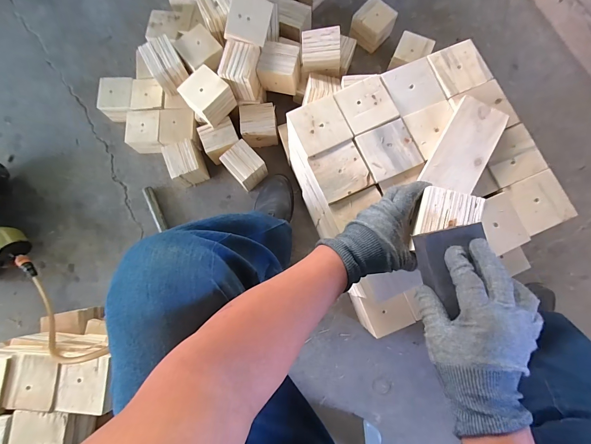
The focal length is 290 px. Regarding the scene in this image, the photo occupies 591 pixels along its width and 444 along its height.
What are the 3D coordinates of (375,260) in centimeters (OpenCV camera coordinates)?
(10.5, 5.1, 38.2)

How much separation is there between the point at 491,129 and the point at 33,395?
0.89 metres

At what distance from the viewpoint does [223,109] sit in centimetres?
73.4

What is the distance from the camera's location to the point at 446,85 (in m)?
0.53

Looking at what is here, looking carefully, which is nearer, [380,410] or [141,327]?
[141,327]

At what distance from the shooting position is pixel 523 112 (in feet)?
2.67

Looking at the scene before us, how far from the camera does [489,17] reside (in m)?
0.87

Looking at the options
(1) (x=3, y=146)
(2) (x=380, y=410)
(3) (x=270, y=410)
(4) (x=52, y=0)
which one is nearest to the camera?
(3) (x=270, y=410)

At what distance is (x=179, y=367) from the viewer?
9.12 inches

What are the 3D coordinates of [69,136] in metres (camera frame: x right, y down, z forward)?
(-0.703, -0.264, 0.906)

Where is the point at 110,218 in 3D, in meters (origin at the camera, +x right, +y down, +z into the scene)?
(-0.515, -0.011, 0.812)

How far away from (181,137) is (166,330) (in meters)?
0.63

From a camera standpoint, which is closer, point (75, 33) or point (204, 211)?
point (204, 211)

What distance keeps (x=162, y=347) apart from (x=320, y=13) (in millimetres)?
1029

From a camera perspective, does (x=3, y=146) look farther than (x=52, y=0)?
No

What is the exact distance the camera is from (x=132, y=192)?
0.85 metres

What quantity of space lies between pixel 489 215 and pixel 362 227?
251 mm

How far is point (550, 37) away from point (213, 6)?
97.0cm

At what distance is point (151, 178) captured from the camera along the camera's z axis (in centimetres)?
84.8

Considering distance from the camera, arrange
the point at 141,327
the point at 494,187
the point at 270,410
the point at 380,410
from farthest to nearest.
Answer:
the point at 380,410 > the point at 494,187 > the point at 270,410 > the point at 141,327

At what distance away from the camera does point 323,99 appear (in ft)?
1.73

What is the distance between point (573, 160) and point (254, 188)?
864 mm

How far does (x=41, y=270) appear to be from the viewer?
31.03 inches
